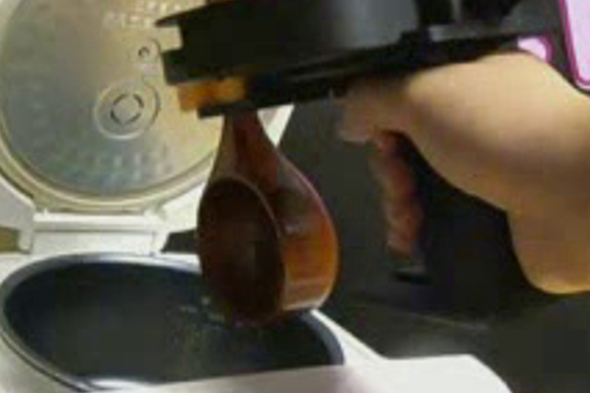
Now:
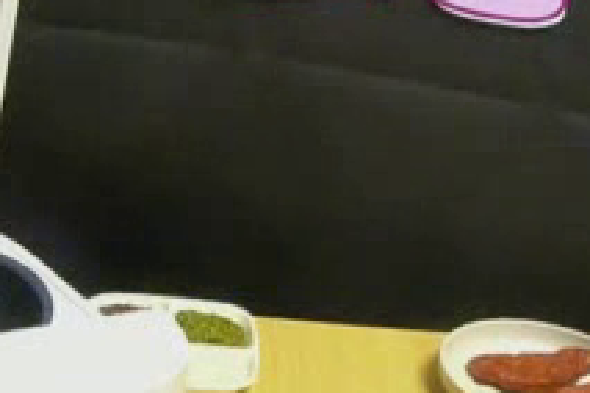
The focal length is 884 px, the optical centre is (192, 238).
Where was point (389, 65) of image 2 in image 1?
hidden
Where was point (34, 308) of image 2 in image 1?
[317, 346]
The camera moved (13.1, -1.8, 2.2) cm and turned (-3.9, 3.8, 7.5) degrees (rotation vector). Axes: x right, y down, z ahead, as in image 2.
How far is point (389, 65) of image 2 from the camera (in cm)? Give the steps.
Match in image 1: hidden, so can't triangulate
Depth by eye ≈ 82.5 cm
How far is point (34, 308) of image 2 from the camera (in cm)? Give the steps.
Match in image 1: (317, 346)
Lens distortion: too large to triangulate
Depth by eye ≈ 51.4 cm
